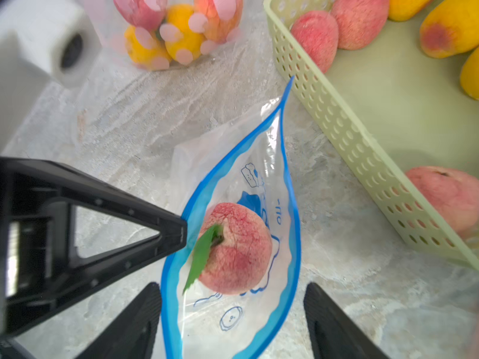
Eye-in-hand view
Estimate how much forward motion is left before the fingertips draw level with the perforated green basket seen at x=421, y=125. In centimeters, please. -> 17.3
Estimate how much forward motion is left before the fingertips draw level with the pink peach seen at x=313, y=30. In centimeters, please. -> 20.3
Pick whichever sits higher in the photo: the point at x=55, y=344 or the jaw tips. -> The jaw tips
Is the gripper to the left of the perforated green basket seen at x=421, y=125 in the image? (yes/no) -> Yes
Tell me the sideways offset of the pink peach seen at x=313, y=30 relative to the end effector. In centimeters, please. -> 8.5 right
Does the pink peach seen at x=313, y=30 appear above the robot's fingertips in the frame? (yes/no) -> Yes
